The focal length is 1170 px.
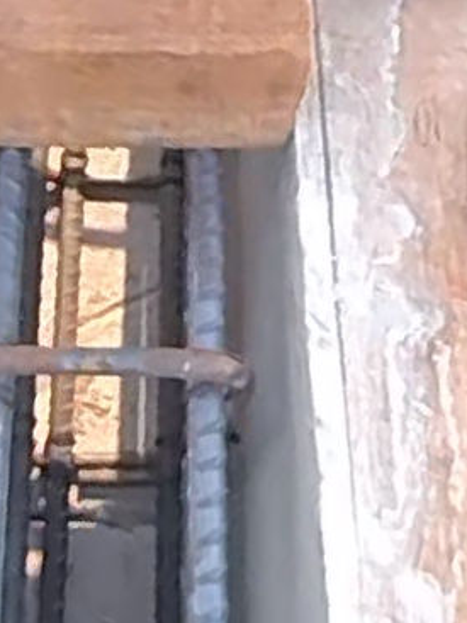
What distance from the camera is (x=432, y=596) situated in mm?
297

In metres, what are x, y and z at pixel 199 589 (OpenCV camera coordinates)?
(-0.009, 0.072, 0.304)

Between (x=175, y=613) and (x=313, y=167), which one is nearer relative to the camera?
(x=313, y=167)

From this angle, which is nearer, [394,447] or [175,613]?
[394,447]

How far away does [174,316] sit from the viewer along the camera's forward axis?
1.865ft

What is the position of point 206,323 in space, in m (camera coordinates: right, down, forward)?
(-0.008, 0.003, 0.332)

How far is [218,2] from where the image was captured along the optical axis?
1.025ft

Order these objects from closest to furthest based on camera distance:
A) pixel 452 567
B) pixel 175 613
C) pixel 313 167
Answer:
pixel 452 567, pixel 313 167, pixel 175 613

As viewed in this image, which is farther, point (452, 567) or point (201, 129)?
point (201, 129)

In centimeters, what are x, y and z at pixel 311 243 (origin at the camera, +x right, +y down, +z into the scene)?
(2.2, -1.9, 33.3)

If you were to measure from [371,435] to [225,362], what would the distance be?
0.043m

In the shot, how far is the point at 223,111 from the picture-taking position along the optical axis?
0.331 meters

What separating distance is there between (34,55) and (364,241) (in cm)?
10.5

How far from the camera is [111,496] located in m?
0.544

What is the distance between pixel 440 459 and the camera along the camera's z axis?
1.019 feet

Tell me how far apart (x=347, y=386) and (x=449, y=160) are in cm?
7.6

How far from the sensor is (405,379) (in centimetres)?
31.8

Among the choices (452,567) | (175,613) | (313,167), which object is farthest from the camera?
(175,613)

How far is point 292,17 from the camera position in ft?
1.026

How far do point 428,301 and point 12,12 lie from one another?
0.451ft

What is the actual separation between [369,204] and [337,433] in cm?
6.9

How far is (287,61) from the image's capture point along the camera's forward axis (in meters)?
0.312

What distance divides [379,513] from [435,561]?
0.018 m
